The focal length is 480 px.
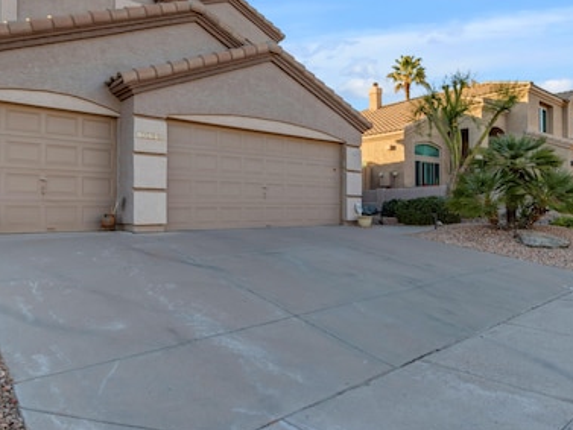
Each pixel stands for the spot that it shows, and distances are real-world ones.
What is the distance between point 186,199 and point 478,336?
7.73 metres

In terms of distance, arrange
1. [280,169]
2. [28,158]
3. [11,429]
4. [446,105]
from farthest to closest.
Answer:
[446,105] > [280,169] > [28,158] > [11,429]

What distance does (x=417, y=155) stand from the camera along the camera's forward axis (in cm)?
2433

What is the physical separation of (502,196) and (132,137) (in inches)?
372

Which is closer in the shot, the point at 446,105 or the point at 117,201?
the point at 117,201

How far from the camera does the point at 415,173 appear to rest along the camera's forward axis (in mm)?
24020

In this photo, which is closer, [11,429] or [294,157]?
[11,429]

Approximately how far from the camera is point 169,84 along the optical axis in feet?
36.3

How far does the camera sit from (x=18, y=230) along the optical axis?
392 inches

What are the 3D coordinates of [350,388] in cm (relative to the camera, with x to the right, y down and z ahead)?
(54, 147, 414)

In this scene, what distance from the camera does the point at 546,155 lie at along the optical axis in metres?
12.3

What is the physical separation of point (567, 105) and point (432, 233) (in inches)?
830

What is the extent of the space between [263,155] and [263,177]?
1.91 ft

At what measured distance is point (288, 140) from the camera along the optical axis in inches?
542

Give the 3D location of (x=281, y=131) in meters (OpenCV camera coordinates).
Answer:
(-0.12, -2.34, 13.39)

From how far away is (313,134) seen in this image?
46.6ft

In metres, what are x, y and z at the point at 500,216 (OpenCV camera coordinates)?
(6.17, 0.03, 13.82)

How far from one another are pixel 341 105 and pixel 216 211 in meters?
5.36

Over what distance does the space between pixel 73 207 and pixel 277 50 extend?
21.7 feet

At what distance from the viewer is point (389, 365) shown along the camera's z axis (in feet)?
15.3

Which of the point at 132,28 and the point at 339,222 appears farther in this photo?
the point at 339,222

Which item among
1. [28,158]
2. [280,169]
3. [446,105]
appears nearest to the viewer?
[28,158]

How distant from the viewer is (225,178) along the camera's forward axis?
12.3m
